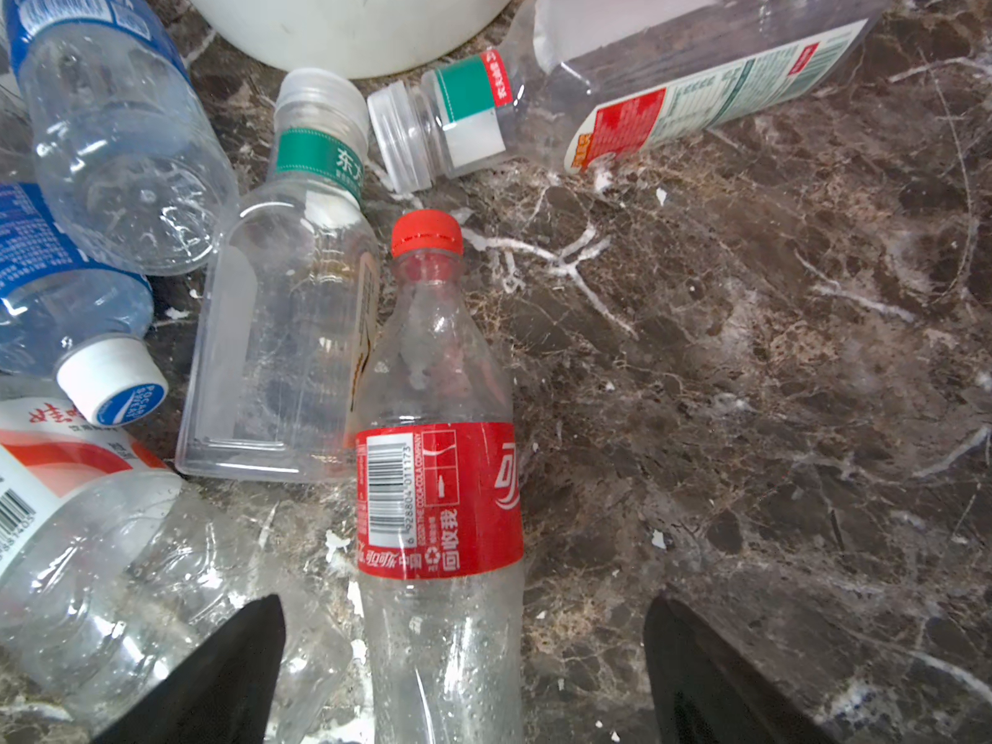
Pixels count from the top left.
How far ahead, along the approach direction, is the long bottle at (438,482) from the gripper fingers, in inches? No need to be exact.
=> around 2 in
